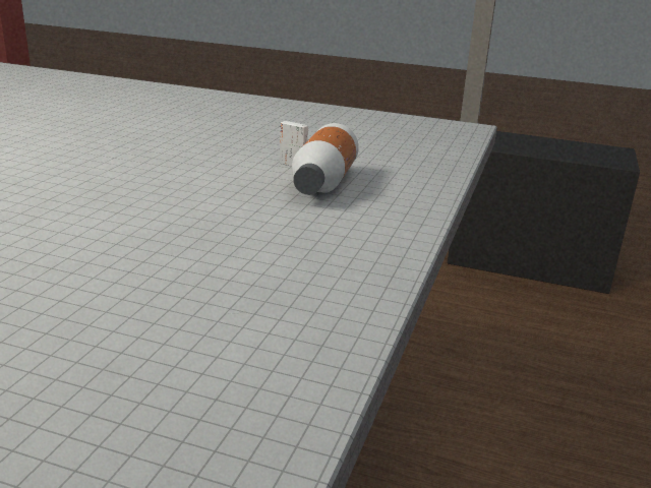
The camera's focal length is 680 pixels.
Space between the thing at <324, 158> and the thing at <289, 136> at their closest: 0.5 centimetres
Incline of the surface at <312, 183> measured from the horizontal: 90 deg
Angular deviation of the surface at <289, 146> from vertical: 0 deg
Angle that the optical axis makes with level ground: 25 deg
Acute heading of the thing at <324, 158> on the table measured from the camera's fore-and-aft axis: 13 deg
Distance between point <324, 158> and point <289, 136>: 11.2 centimetres
